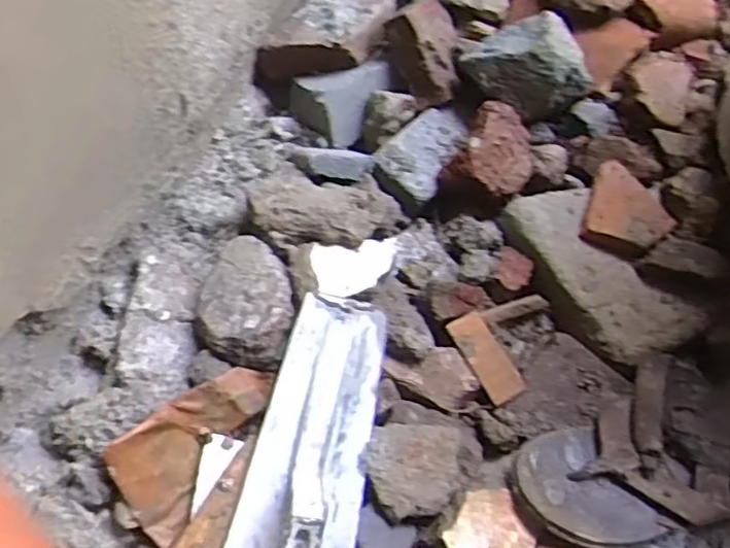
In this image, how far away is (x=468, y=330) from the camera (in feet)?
2.26

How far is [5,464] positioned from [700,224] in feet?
2.32

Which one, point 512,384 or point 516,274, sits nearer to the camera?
point 512,384

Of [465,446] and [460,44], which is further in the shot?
[460,44]

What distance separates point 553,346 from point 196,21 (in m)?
0.45

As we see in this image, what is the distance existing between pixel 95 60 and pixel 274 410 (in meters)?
0.31

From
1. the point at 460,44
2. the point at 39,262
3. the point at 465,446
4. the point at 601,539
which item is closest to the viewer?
the point at 39,262

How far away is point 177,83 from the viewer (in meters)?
0.62

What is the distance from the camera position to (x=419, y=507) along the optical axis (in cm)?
60.7

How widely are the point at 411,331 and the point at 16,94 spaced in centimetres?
38.2

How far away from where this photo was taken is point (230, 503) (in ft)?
1.93

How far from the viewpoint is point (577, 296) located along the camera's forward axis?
71.9cm

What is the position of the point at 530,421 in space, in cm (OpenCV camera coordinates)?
(15.6, 13.9, 66.9)

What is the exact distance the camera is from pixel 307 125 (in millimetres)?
825

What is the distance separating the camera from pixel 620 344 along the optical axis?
697mm

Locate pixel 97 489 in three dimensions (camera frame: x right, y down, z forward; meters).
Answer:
(-0.222, 0.179, 0.590)

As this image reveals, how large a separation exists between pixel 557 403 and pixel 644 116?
14.53 inches

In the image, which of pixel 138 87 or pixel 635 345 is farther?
pixel 635 345

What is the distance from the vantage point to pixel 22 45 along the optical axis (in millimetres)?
420

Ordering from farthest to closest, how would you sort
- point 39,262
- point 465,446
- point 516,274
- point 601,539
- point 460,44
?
1. point 460,44
2. point 516,274
3. point 465,446
4. point 601,539
5. point 39,262

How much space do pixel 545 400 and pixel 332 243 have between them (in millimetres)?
255

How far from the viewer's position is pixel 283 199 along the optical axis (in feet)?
2.32

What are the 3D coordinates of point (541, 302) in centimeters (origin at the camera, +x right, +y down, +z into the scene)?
(18.0, 2.9, 72.6)
